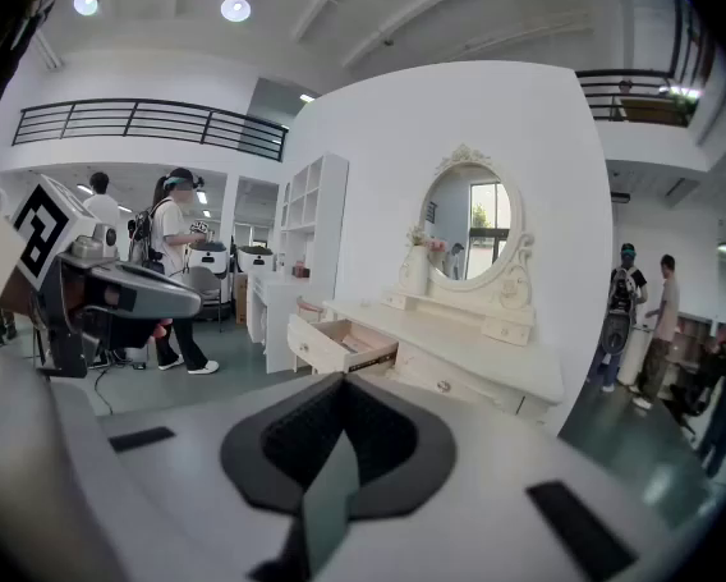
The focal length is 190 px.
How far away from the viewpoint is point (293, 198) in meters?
1.88

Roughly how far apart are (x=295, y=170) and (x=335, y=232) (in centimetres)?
184.0

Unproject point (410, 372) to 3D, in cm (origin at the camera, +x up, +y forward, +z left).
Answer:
(-27.1, 60.9, -15.9)

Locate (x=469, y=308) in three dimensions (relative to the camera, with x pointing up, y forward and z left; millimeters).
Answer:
(-76, 741, -438)

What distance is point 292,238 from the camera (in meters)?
2.00

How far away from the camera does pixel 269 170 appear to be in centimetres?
304.5

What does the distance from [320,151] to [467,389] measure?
2612 mm

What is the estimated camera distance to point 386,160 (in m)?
1.20

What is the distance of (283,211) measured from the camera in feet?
7.20

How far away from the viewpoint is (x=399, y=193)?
1.14m

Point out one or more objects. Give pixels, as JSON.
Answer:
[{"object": "railed mezzanine", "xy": [142, 122]}, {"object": "freestanding white partition", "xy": [524, 134]}]

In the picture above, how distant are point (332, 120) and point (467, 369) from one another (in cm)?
264.7

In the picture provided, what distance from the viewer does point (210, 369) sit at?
1280mm

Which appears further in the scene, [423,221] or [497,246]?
[423,221]

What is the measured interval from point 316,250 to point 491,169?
50.94 inches

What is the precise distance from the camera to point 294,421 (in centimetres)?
6.8

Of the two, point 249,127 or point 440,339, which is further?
point 249,127

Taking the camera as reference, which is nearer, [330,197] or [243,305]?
[330,197]
